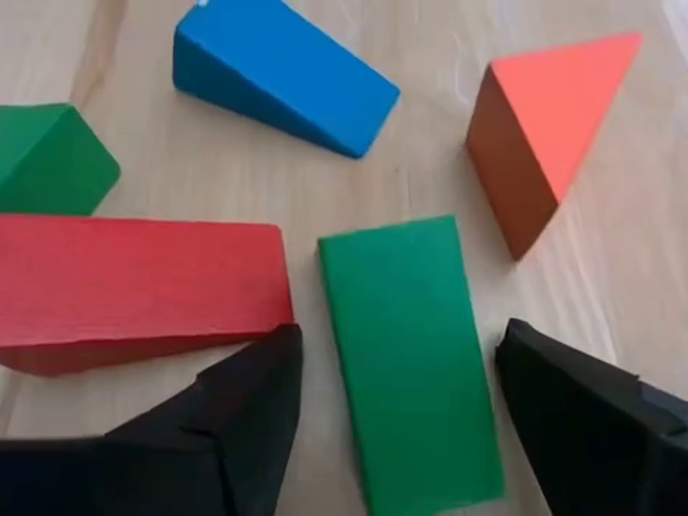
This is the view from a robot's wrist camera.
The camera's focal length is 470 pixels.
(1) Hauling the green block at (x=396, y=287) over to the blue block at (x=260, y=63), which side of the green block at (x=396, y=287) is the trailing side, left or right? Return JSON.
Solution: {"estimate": "right"}
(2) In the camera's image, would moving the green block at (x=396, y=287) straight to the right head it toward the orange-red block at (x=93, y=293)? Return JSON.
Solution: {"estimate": "no"}
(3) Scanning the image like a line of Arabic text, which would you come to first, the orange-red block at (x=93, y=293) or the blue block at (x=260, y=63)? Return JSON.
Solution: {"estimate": "the blue block"}
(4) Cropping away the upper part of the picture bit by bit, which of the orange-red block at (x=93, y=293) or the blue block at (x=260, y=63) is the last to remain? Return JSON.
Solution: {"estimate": "the orange-red block"}
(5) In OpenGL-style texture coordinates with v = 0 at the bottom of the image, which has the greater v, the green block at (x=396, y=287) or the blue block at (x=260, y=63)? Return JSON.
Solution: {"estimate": "the blue block"}
